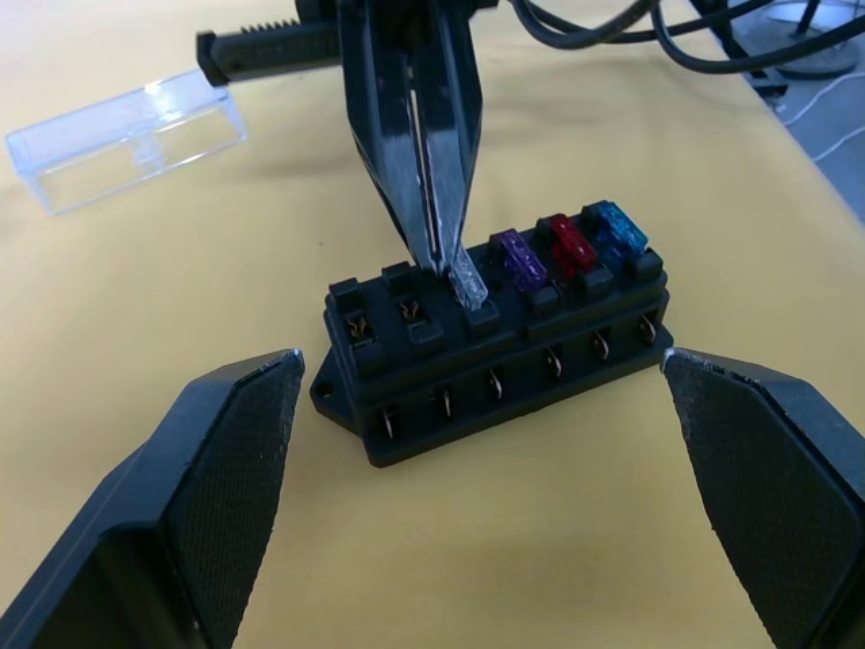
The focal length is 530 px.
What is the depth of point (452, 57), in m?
0.131
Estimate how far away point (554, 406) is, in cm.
15.5
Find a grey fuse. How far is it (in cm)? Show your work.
Location: (469, 287)
Opposite edges: (455, 259), (479, 308)
Apparent size = √((479 − 455)² + (308 − 259)²) = 55 px
Physical size ≈ 1.5 cm
Depth = focal length × physical size ÷ apparent size = 530 × 1.5 ÷ 55 = 14.5 cm
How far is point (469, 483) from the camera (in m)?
0.142
